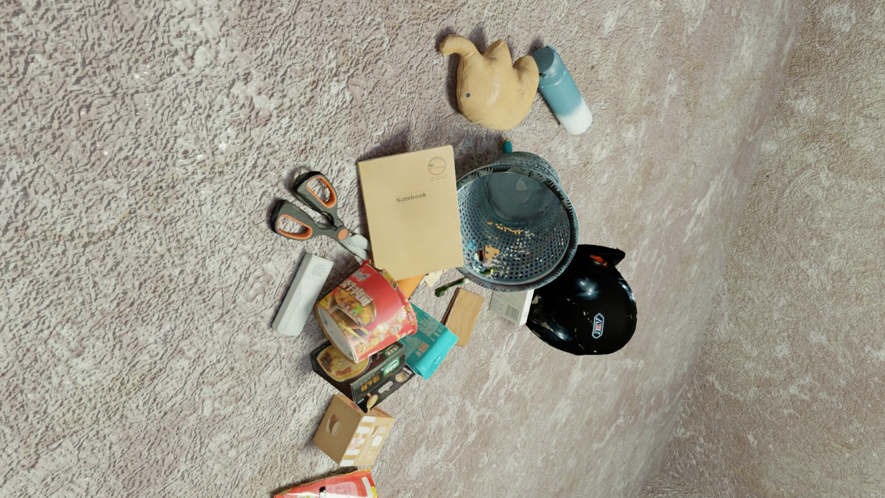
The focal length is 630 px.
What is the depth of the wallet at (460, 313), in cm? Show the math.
Edge pixels: (475, 293), (456, 345)
Physical span parallel to the image plane ≈ 11.3 cm
Apparent span = √((475 − 456)² + (345 − 293)²) = 55 px
Distance = focal length × physical span ÷ apparent span = 630 × 11.3 ÷ 55 = 129.4 cm
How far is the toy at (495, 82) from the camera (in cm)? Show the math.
Edge pixels: (445, 37), (516, 126)
Physical span parallel to the image plane ≈ 18.5 cm
Apparent span = √((516 − 445)² + (126 − 37)²) = 114 px
Distance = focal length × physical span ÷ apparent span = 630 × 18.5 ÷ 114 = 102.2 cm
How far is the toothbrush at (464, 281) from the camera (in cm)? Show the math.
Edge pixels: (434, 294), (495, 268)
Physical span parallel to the image plane ≈ 13.1 cm
Apparent span = √((495 − 434)² + (294 − 268)²) = 66 px
Distance = focal length × physical span ÷ apparent span = 630 × 13.1 ÷ 66 = 125.0 cm
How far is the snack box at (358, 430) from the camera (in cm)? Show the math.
Edge pixels: (374, 407), (345, 466)
Physical span parallel to the image plane ≈ 11.4 cm
Apparent span = √((374 − 345)² + (466 − 407)²) = 66 px
Distance = focal length × physical span ÷ apparent span = 630 × 11.4 ÷ 66 = 108.8 cm
